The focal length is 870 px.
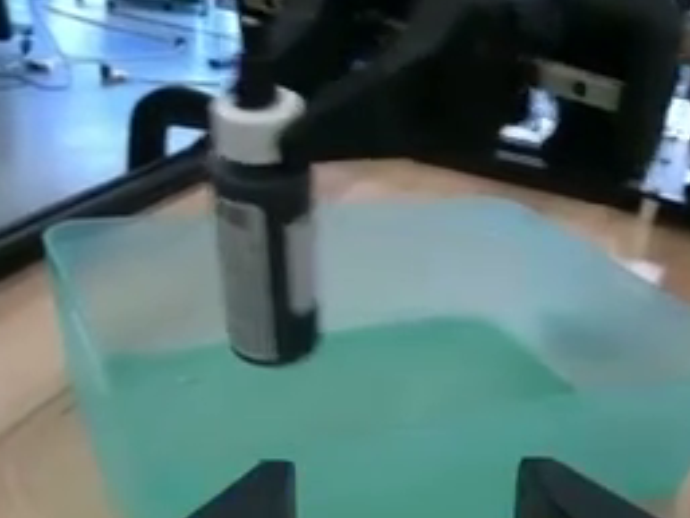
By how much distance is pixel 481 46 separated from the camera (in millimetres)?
286

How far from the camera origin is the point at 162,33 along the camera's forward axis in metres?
4.564

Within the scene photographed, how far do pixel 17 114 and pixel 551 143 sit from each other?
3.606 m

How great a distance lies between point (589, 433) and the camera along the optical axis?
32.2cm

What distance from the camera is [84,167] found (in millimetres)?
3081

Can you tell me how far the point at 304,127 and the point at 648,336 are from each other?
0.209 metres

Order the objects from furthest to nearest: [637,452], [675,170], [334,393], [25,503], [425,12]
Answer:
[675,170], [334,393], [637,452], [25,503], [425,12]

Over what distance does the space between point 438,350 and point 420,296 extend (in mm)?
38

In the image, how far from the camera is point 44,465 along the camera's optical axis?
33.8 centimetres

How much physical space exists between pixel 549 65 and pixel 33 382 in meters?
0.260

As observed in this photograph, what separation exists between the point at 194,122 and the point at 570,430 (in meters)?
0.474

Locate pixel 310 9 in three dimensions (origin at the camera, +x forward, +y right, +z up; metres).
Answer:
(0.313, -0.012, 0.086)

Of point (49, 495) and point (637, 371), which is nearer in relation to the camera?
point (49, 495)

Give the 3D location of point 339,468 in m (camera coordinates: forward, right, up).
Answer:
(0.272, -0.002, -0.067)

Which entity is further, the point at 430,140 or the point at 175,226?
the point at 175,226

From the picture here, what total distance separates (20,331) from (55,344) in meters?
0.022

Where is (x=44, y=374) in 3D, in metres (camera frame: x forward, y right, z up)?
(0.397, -0.139, -0.054)

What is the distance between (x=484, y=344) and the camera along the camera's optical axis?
47.7 cm

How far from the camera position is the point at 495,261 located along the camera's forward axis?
0.490m

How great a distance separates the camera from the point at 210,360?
42.4 centimetres

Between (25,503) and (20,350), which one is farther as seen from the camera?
(20,350)

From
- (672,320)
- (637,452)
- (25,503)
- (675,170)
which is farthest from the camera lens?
(675,170)

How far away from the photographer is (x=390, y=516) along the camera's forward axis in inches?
11.60
